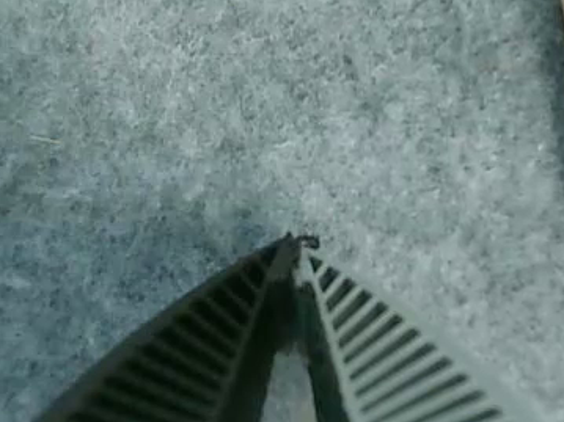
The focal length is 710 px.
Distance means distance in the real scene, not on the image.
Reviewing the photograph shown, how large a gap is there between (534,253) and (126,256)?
78mm

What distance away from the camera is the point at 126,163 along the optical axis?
143 millimetres

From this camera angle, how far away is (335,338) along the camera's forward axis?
0.10 meters

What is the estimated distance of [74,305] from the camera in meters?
0.14

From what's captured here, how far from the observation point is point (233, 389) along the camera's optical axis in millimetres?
95

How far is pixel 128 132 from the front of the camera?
14.3 cm

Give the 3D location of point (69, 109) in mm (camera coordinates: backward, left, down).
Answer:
(-145, 43, -21)

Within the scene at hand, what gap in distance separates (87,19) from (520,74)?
3.43 inches

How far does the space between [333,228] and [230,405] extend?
0.05 meters

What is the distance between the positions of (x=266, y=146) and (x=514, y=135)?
0.05 metres

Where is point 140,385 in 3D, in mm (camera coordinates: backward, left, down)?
(-92, 17, 21)

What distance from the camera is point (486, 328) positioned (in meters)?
0.13

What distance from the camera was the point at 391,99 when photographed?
13.3cm

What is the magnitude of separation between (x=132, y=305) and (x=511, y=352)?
0.236 ft

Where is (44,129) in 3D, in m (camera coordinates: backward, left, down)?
(-0.146, 0.048, -0.017)

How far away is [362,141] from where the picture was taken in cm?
13.4

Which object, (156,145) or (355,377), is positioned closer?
(355,377)

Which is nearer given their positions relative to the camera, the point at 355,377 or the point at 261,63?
the point at 355,377

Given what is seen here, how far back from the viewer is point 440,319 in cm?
13.1

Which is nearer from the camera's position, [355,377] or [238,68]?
[355,377]
